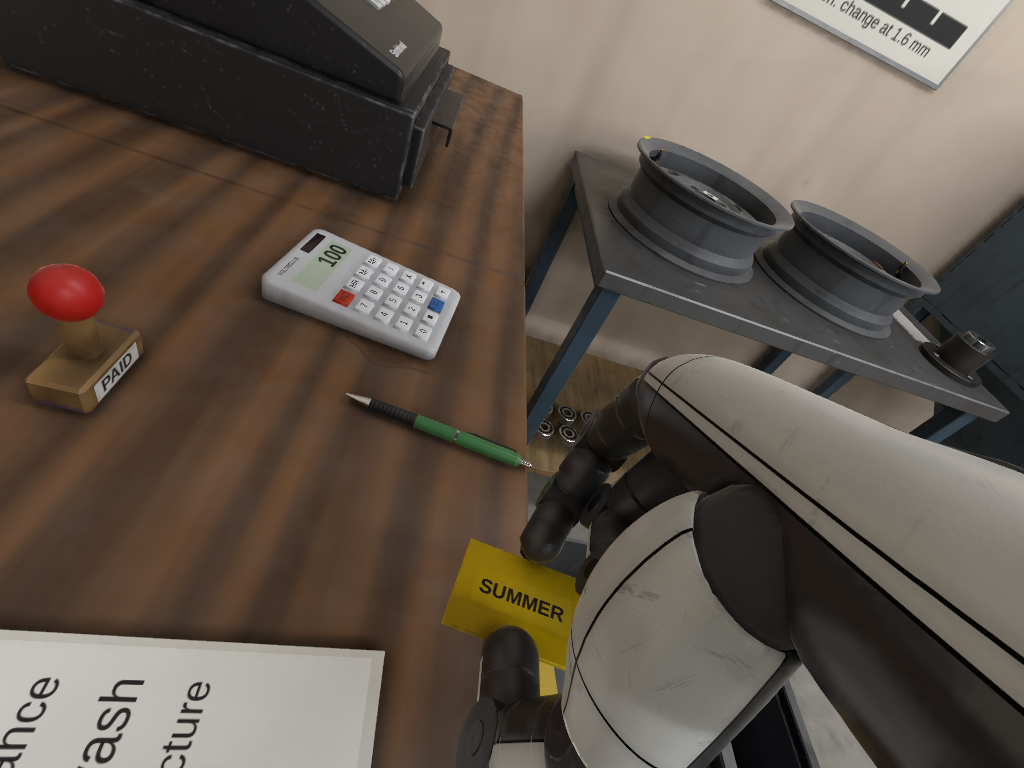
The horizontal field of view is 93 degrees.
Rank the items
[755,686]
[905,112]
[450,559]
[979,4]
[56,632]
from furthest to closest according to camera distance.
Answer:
[905,112], [979,4], [450,559], [56,632], [755,686]

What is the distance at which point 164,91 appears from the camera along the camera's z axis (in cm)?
48.5

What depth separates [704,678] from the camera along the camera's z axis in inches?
3.58

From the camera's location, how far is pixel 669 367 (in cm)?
15.2

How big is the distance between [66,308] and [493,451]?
0.25 meters

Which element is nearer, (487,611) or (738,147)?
(487,611)

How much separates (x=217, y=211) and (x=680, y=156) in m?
1.01

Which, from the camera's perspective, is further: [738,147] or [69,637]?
[738,147]

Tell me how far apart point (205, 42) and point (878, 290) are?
1.20 metres

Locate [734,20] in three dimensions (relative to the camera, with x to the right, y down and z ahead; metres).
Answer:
(0.501, -0.819, 1.087)

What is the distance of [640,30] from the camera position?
110.2cm

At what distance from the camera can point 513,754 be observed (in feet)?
0.44

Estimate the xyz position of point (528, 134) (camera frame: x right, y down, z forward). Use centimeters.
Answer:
(4.3, -65.0, 125.7)

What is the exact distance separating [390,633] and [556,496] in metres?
0.12

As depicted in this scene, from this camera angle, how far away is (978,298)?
4.484ft

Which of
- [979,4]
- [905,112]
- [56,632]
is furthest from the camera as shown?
[905,112]

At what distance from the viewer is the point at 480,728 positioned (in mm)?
152

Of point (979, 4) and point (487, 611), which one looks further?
point (979, 4)

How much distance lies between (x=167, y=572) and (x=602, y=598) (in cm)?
23.0

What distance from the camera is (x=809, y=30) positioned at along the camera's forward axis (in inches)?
43.24

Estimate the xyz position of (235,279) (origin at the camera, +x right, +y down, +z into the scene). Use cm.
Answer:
(-22.1, -8.4, 38.6)

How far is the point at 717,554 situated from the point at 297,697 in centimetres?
20.6

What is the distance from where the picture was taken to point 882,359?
100.8 centimetres
